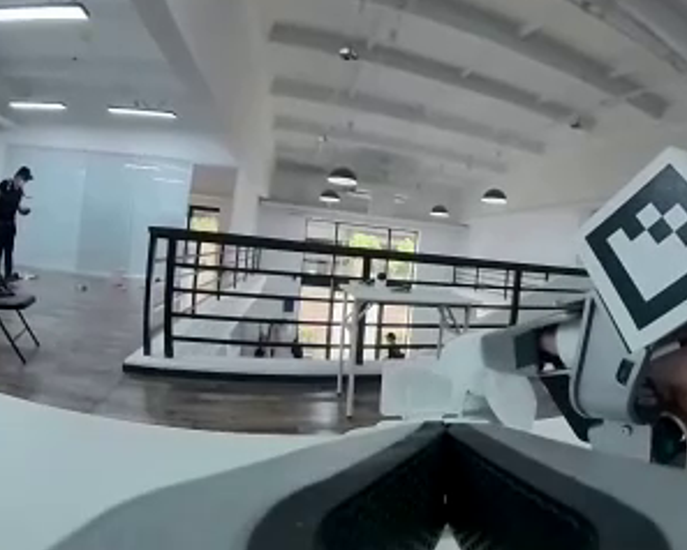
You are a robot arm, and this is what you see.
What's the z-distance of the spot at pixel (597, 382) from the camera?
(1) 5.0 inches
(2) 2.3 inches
(1)
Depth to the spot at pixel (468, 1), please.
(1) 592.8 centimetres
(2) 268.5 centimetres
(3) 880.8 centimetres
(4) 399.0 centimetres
(2)
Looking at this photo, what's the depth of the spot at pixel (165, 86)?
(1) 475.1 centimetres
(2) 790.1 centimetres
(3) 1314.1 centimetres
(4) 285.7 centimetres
(1)
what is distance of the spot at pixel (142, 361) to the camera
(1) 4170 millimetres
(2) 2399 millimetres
(2)
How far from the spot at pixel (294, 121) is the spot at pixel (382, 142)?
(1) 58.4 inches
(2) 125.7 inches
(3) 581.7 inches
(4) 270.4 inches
(1)
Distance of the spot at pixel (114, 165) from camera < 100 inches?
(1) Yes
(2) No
(2)
